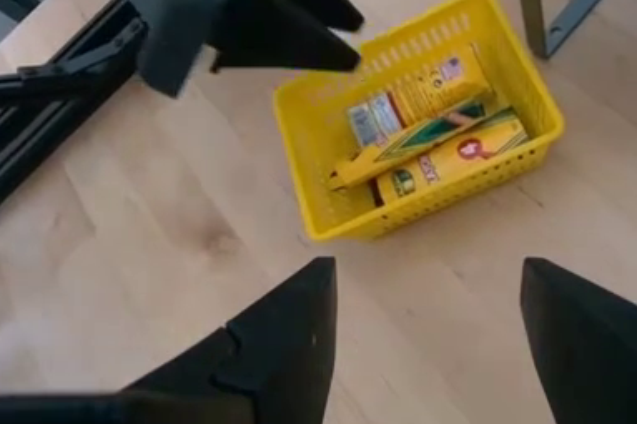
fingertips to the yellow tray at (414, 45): 0.266 m
